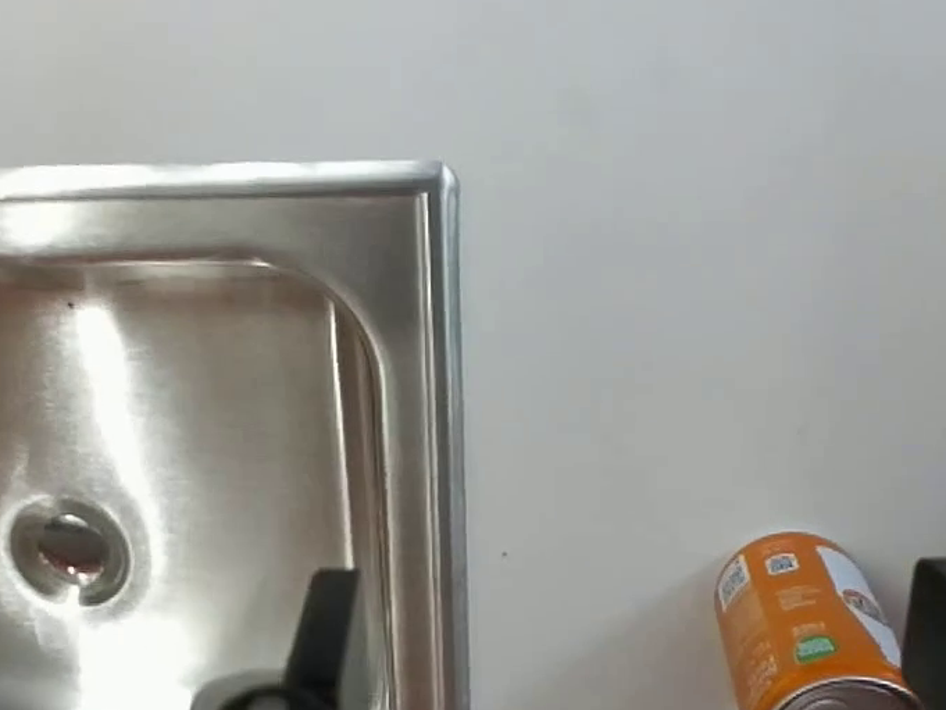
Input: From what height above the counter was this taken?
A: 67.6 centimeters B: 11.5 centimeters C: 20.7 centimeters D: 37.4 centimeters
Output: D: 37.4 centimeters
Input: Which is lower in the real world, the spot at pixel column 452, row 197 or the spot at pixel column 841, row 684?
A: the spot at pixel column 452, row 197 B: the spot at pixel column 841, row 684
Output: A: the spot at pixel column 452, row 197
